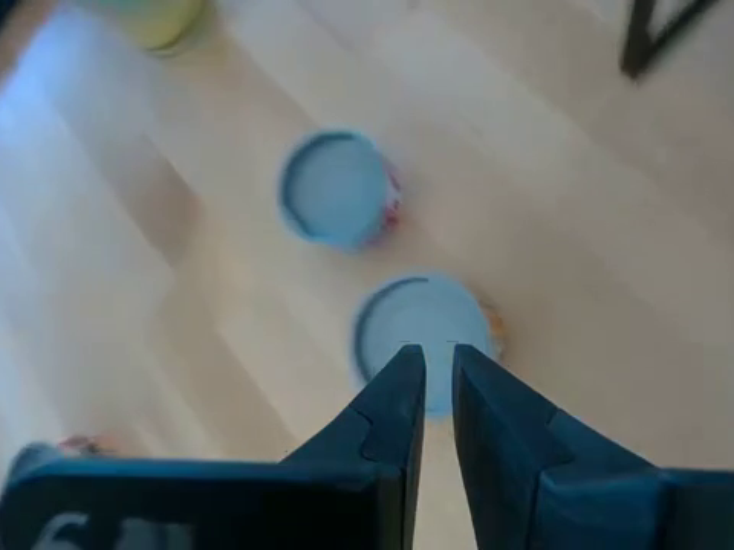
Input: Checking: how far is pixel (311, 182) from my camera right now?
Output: 28.0 cm
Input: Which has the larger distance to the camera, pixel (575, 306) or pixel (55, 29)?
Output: pixel (55, 29)
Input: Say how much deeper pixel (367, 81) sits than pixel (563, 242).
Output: 5.6 cm
